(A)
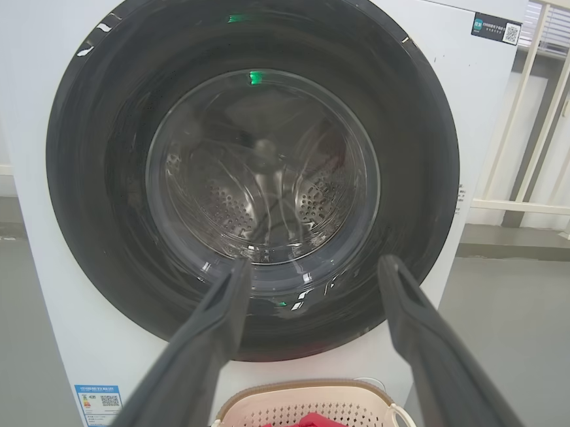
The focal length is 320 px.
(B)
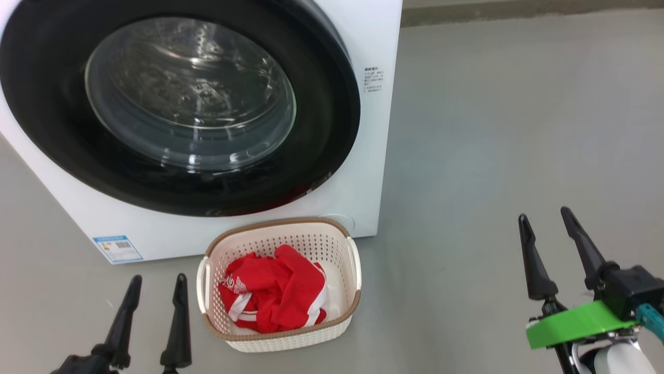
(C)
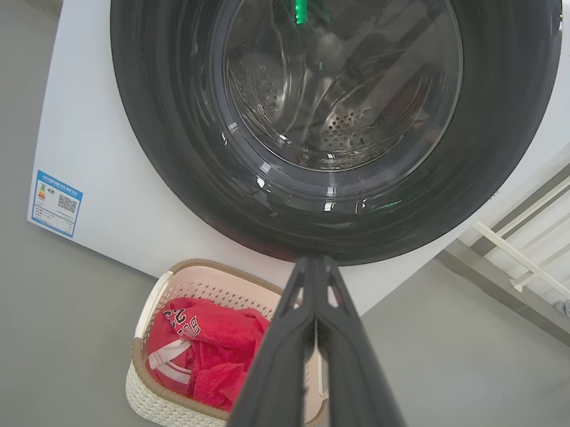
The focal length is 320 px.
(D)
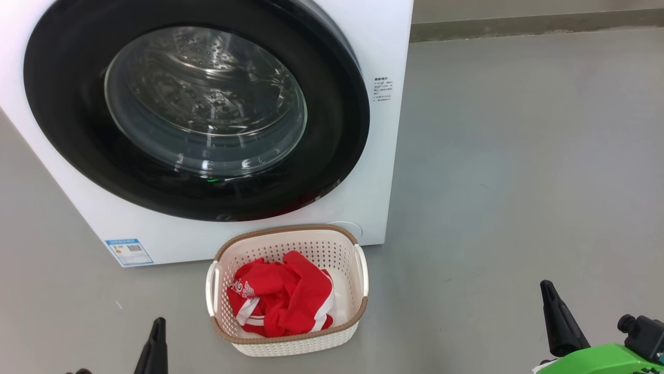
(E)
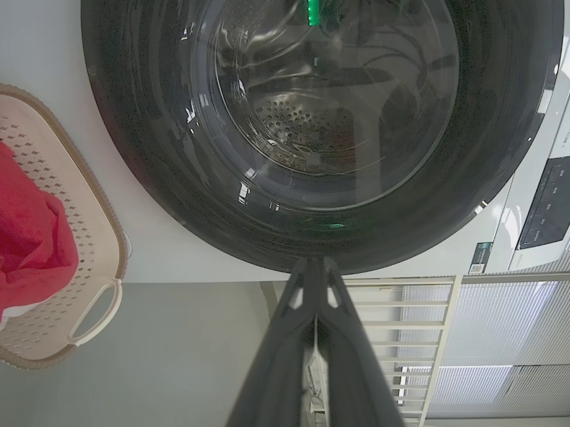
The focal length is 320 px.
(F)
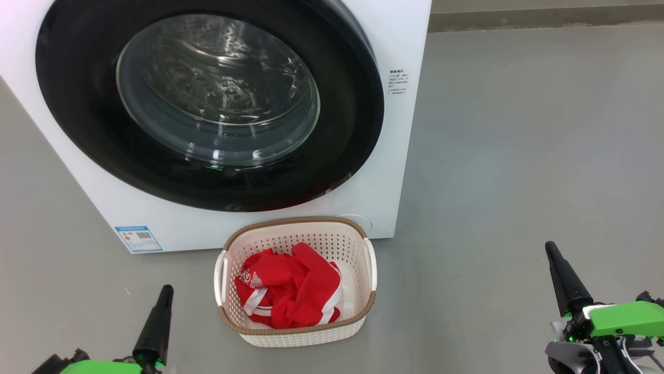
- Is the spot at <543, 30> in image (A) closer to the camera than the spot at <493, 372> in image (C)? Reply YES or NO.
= NO.
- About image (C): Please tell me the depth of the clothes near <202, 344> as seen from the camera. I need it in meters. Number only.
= 0.482
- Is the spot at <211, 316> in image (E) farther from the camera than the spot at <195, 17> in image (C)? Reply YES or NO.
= YES.
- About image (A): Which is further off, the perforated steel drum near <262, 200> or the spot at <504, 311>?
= spot at <504, 311>
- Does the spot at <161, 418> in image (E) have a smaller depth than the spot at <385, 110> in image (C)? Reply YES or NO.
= NO.
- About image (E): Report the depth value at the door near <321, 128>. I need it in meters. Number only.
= 0.437
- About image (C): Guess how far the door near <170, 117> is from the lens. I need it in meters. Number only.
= 0.408
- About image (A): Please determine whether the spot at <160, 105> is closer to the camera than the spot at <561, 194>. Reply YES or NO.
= YES.
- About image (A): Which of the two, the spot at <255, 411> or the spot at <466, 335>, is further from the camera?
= spot at <466, 335>
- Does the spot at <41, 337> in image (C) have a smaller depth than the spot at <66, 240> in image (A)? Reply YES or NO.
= NO.
